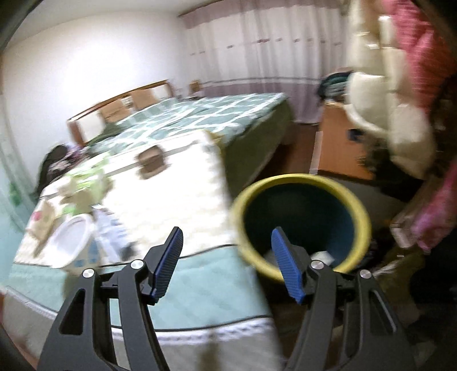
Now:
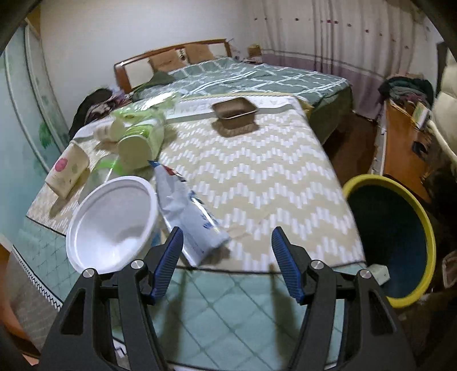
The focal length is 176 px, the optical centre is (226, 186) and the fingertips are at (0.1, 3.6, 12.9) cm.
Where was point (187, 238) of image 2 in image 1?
[112, 245]
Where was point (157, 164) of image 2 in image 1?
[96, 205]
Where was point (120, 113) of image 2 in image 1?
[72, 174]
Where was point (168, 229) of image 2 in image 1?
[102, 242]
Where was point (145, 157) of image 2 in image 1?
[90, 202]
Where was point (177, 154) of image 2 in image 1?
[112, 197]
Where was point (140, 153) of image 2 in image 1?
[87, 201]
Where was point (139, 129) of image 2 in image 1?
[84, 185]
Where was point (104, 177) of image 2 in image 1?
[65, 219]
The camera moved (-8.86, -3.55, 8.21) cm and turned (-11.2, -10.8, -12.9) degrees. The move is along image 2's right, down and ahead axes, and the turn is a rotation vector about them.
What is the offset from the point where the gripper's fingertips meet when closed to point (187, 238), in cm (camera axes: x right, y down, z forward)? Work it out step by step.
Same point in image 1: (112, 245)
Lens distortion: too large to triangulate
Depth by eye ≈ 14.1 cm
Right of the camera ≈ -3.3 cm
Down from the camera ≈ 4.3 cm
Offset = (right, down, depth) - fingertips = (-3.3, 4.3, 14.1) - (0.1, 3.6, 12.9) = (-3.4, 0.7, 1.2) cm
Would closing now pinch that exact spot? maybe
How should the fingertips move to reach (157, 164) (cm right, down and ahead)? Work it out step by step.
Same point in image 1: (96, 205)
Lens distortion: large, but it has little effect on this depth
Without the rotation = (96, 205) rotated by (11.2, 10.8, 12.9) degrees = (143, 147)
Disparity in y = 147 - 164 = -17 px
Pixels from centre = 147 - 186 = -39 px
Depth = (focal length * move down - pixels from centre * move ahead) / disparity = (176 * (-3.55) - (-39) * 8.21) / (-17) = (-624.8 - (-320.19)) / (-17) = -304.61 / (-17) = 17.9 cm
Right of the camera ≈ -7.5 cm
Down from the camera ≈ -2.4 cm
Offset = (right, down, depth) - fingertips = (-7.5, -2.4, 17.9) - (0.1, 3.6, 12.9) = (-7.6, -6.0, 5.0) cm
Would closing now pinch that exact spot? no
